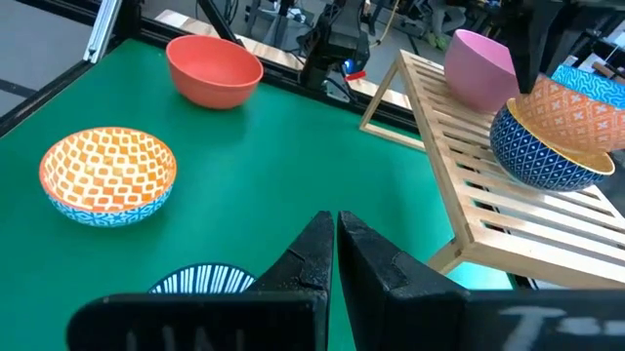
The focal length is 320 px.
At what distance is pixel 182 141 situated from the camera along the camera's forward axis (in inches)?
17.96

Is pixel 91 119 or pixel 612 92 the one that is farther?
pixel 91 119

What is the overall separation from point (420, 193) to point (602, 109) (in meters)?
0.316

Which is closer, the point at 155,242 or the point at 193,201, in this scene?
the point at 155,242

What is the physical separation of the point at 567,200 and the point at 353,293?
1.348 ft

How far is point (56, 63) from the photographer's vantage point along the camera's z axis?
0.502 m

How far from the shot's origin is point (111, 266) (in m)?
0.307

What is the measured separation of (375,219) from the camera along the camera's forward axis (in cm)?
47.5

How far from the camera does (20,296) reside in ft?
0.875

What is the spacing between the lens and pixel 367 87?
0.769 metres

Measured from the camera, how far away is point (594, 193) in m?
0.394

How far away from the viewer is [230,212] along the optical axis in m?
0.399

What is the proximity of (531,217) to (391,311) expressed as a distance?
1.057 ft

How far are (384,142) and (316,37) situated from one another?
0.239 m

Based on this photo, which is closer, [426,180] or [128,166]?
[128,166]

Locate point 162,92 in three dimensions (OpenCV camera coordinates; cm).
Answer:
(-24.2, -13.7, 52.1)

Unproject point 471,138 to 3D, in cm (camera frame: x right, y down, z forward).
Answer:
(19.5, -4.4, 38.3)

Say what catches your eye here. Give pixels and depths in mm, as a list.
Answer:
- dark-blue patterned bowl (537,151): 296 mm
- pink bowl (477,67): 408 mm
